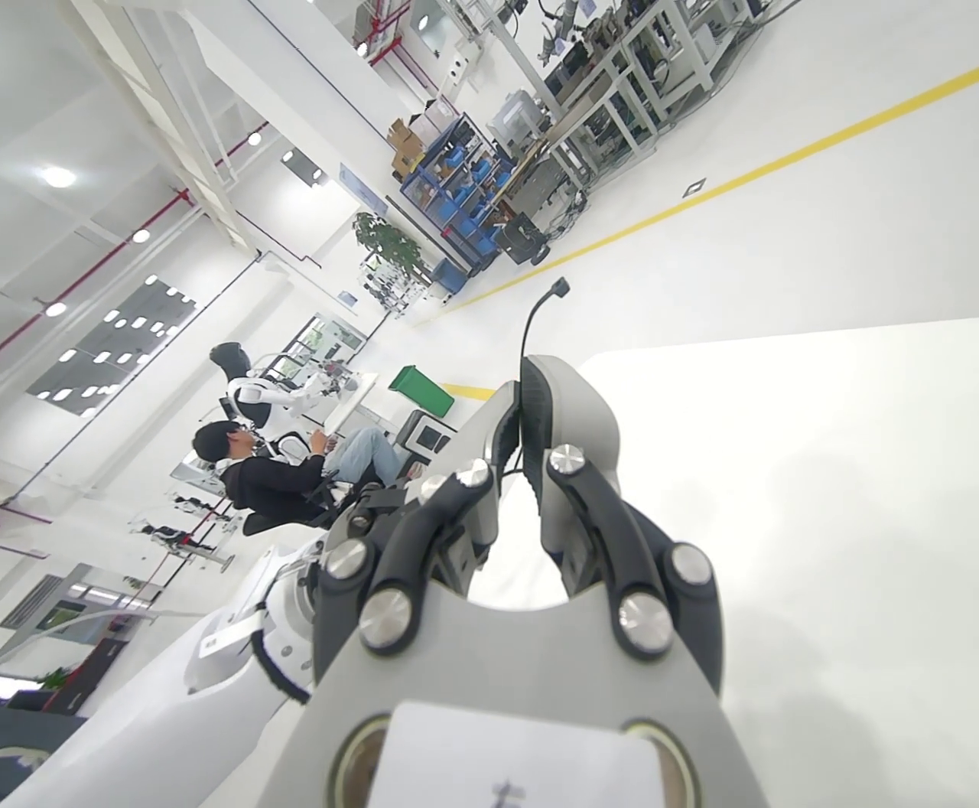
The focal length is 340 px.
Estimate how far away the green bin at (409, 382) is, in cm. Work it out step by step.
Physical size ≈ 48.0 cm
Edge pixels: (397, 374), (451, 406)
Apparent size = √((451 - 397)² + (406 - 374)²) = 63 px
Distance = focal length × physical size / apparent size = 340 × 48.0 / 63 = 259.0 cm
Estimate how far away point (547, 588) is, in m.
0.371
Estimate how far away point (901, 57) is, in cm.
148.3
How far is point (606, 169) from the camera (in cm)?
361.6
